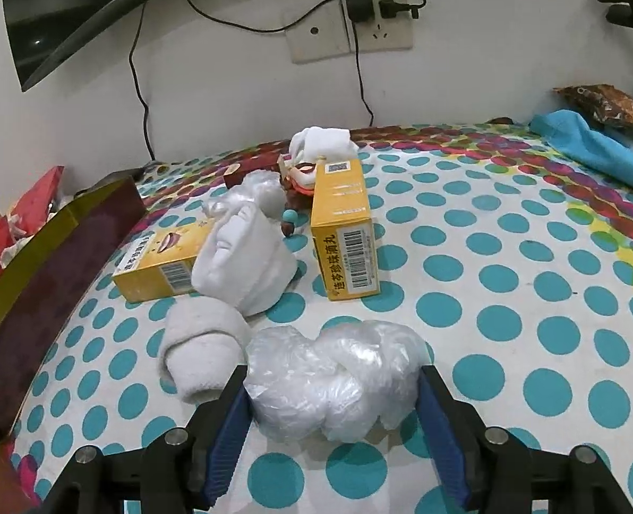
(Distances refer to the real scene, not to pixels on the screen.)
1. Could you work out the distance between pixel <546, 395> and pixel <84, 290>?
37.2 cm
2. Tell me whether pixel <338, 479> is closer to the camera than pixel <144, 265>. True or false?
true
3. How far does pixel <403, 305> lie from the point of view of this shot?
17.0 cm
4. Say the depth of pixel <84, 290>.
26.8 cm
